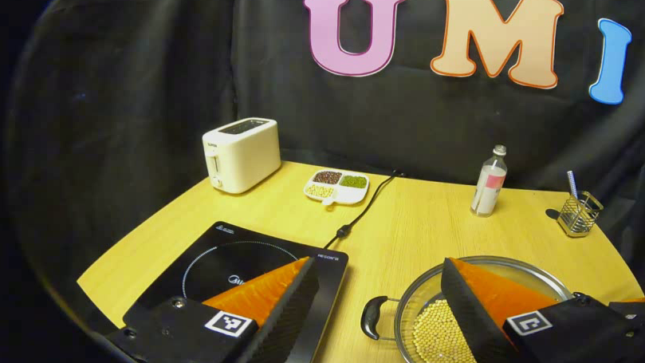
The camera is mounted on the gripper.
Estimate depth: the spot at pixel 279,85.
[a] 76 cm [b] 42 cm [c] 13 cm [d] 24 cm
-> a
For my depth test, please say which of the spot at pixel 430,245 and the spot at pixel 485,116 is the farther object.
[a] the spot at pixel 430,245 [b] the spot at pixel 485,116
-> b
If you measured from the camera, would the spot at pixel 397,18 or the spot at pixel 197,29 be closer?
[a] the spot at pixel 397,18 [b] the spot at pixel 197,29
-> a
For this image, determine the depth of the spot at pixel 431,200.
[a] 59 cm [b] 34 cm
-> a
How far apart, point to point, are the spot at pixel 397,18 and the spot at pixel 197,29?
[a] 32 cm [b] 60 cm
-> b
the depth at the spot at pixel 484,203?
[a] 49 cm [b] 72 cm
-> a
